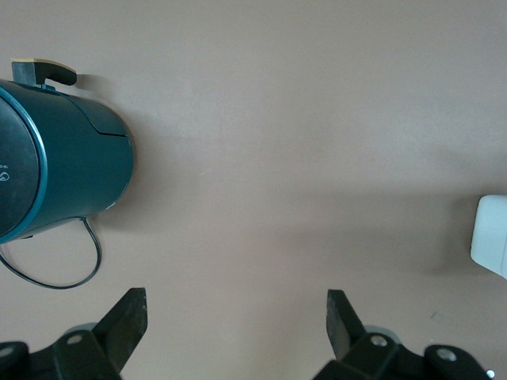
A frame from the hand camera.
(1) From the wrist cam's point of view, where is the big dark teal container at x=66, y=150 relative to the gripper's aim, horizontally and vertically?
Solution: The move is 9.6 inches left and 3.9 inches up.
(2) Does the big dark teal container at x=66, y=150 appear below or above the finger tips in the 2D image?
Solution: The big dark teal container at x=66, y=150 appears above the finger tips in the 2D image.
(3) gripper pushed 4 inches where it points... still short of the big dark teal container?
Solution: Yes.
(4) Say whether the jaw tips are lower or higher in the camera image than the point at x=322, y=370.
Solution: In the camera image, the jaw tips appear higher than the point at x=322, y=370.
